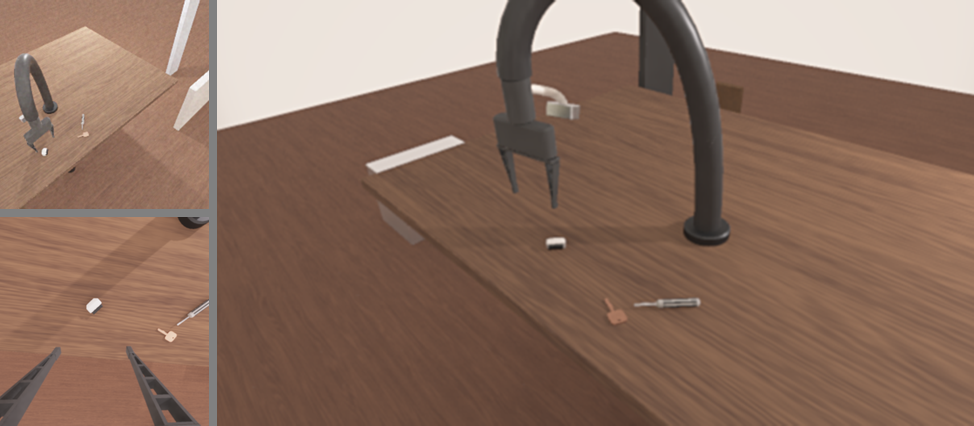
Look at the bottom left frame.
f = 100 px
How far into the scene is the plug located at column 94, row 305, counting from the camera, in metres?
0.237 m or so.
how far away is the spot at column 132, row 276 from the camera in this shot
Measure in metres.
Its depth is about 0.235 m.
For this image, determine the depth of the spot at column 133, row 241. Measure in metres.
It's about 0.216 m away.
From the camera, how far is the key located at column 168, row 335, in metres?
0.281 m or so.
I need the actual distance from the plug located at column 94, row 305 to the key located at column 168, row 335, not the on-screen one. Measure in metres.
Somewhere around 0.220 m.
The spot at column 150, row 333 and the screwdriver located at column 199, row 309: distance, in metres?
It comes to 0.132 m.
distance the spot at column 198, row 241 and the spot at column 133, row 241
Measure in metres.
My estimate is 0.146 m.
